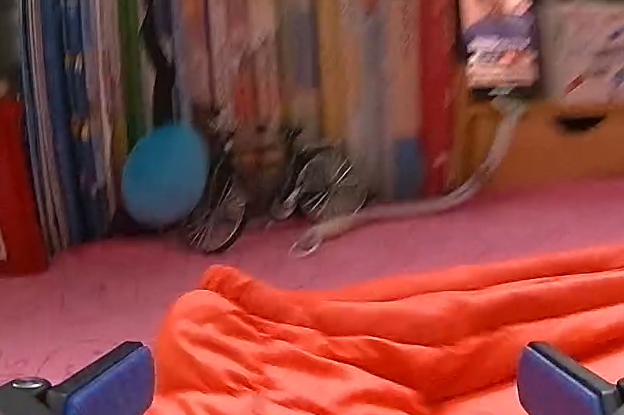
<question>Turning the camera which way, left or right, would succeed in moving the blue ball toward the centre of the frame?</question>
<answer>Left.</answer>
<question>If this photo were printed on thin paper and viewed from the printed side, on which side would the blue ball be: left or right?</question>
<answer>Left.</answer>
